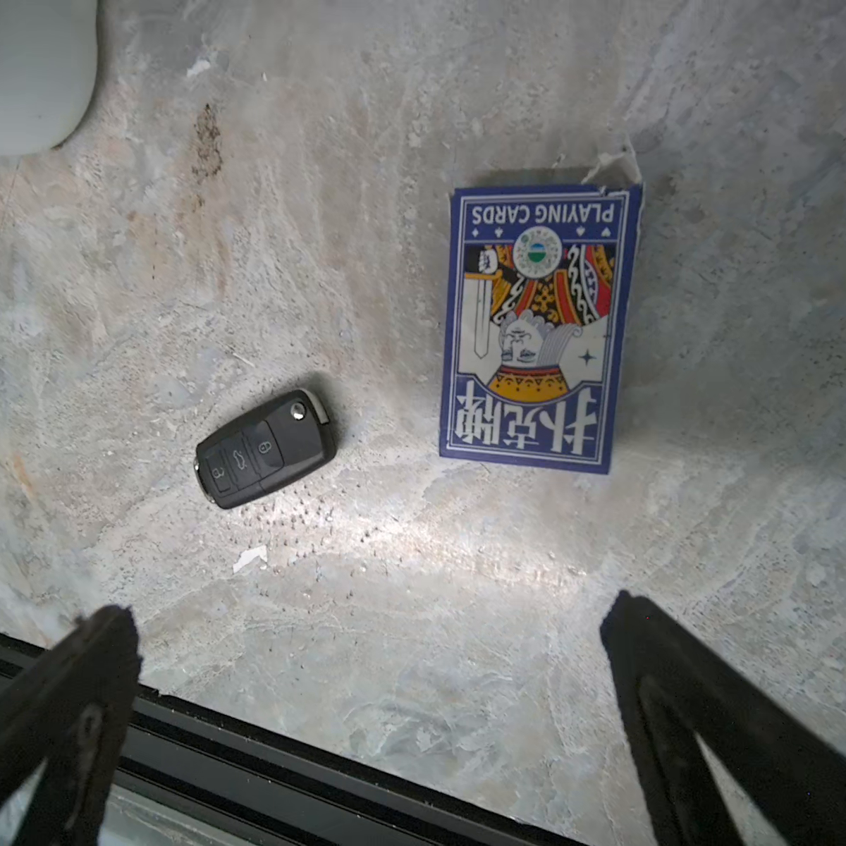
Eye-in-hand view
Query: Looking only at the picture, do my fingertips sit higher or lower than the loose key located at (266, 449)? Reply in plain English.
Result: In the picture, the fingertips appear lower than the loose key located at (266, 449).
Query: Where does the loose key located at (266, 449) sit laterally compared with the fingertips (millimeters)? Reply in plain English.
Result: 45 mm left to line up with the loose key located at (266, 449).
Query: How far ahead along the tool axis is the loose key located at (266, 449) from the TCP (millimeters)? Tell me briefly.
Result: 114 mm from the fingertips.
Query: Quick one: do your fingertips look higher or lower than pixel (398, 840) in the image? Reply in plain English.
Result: In the image, the fingertips appear higher than pixel (398, 840).
